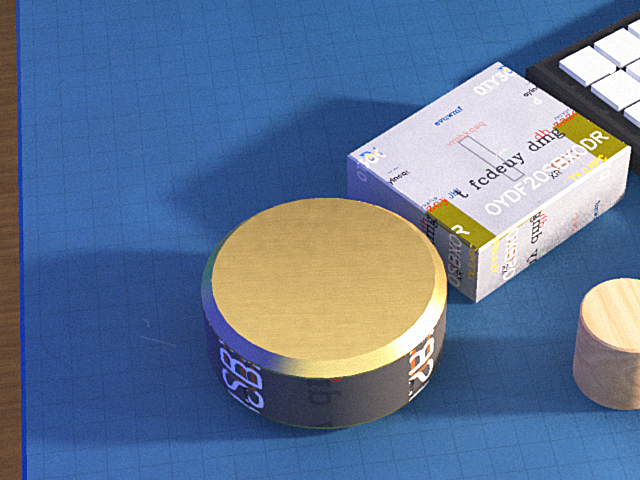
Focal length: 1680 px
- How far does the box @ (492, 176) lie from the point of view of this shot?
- 619 mm
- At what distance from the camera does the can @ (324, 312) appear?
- 564 mm
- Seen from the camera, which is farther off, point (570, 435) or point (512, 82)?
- Point (512, 82)
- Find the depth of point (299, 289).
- 572 mm
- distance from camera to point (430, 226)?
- 609 mm
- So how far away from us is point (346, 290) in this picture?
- 571 mm
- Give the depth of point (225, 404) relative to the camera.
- 583 mm
